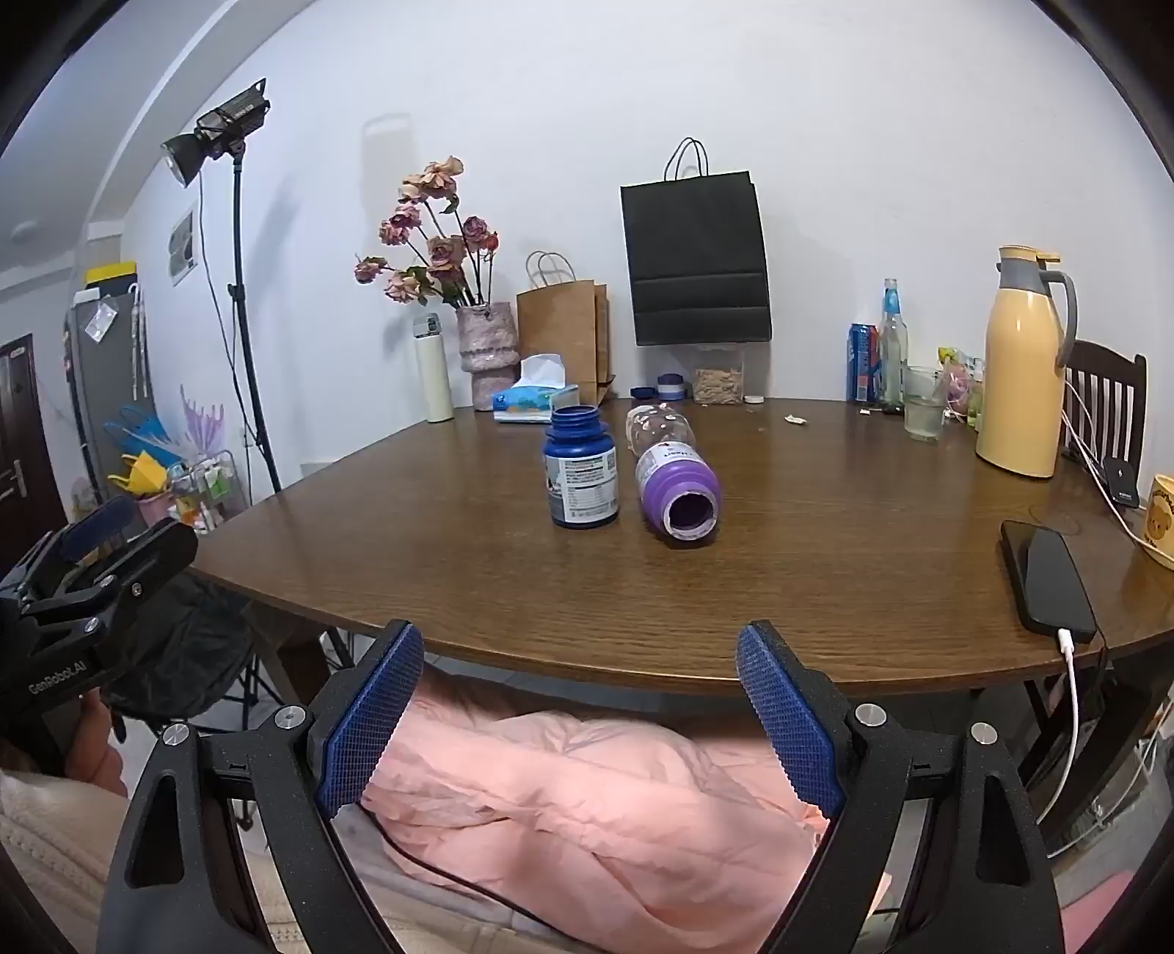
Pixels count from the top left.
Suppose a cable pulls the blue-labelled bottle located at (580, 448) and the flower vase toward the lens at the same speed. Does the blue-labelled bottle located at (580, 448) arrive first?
yes

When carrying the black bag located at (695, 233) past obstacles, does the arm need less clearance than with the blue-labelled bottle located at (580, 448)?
no

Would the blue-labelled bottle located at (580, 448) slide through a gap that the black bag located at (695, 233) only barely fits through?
yes

